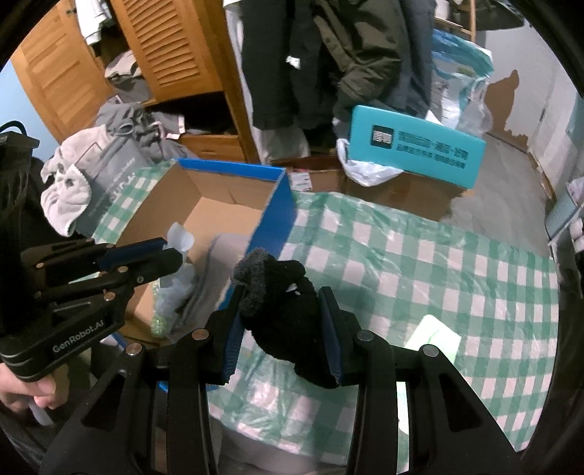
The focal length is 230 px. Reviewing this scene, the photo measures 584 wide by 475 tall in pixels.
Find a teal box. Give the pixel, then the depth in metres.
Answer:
(416, 150), 0.422 metres

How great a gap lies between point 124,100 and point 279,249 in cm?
120.2

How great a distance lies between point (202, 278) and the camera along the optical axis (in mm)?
323

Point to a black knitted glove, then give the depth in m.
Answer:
(281, 311), 0.106 m

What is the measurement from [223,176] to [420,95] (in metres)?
0.460

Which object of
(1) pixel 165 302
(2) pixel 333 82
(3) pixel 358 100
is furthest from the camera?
(2) pixel 333 82

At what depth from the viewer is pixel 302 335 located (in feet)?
0.327

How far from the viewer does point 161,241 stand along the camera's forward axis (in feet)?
0.516

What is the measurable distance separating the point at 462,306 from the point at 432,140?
1.165 feet

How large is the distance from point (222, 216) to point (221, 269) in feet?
0.410

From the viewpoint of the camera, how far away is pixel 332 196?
37.3cm

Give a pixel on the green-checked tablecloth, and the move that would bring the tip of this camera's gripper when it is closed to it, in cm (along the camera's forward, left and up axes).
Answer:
(420, 263), offset (17.8, -21.7, -0.6)

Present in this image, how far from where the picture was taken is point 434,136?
1.256 feet

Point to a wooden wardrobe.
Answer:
(175, 55)

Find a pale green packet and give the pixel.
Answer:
(434, 336)

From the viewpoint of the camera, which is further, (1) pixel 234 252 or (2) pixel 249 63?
(2) pixel 249 63

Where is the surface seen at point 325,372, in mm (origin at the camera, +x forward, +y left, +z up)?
(101, -22, -71)

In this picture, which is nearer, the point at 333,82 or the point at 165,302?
the point at 165,302

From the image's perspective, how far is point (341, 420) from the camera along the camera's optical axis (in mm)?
212

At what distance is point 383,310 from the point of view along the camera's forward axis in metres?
0.288

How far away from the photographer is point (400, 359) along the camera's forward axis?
65 millimetres

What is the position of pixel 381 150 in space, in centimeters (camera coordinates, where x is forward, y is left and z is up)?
(45.9, -22.9, 19.8)

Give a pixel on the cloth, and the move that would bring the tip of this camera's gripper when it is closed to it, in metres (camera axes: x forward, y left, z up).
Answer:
[181, 236], offset (0.041, 0.083, 0.037)
